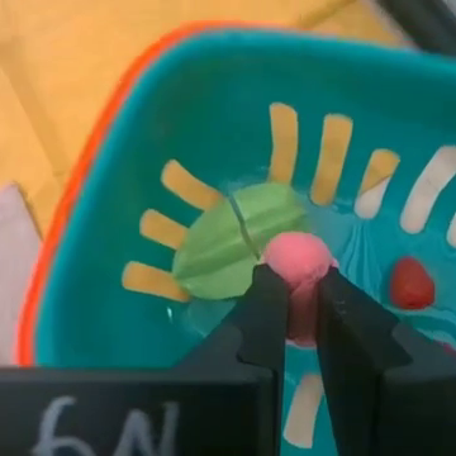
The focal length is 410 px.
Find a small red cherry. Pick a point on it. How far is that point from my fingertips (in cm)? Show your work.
Where the fingertips would meet: at (298, 298), depth ≈ 10.9 cm
Small red cherry: at (411, 284), depth ≈ 21.3 cm
Ahead = object depth − fingertip depth = 21.3 − 10.9 = 10.4 cm
Right of the fingertips ≈ 6.8 cm
Down from the fingertips ≈ 1.1 cm
Distance = √(ahead² + right² + down²) = √(10.4² + 6.8² + 1.1²) = 12.5 cm
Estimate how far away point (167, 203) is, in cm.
21.2
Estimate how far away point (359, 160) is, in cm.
21.8
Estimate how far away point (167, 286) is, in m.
0.226
